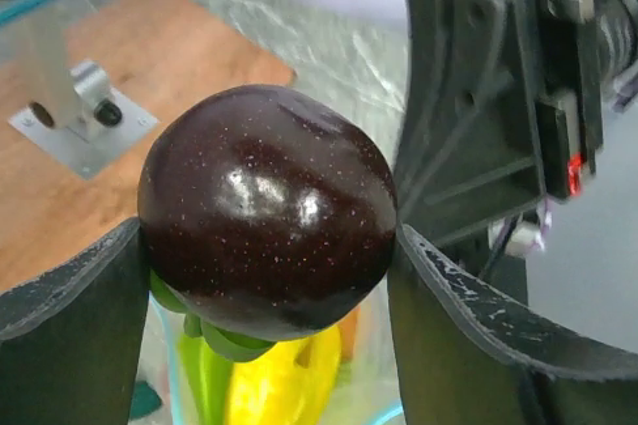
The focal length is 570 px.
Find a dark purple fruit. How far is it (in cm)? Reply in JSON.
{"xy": [264, 200], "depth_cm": 11.7}
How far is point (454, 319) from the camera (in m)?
0.087
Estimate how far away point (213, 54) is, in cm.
64.4
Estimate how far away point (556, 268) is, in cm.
59.5
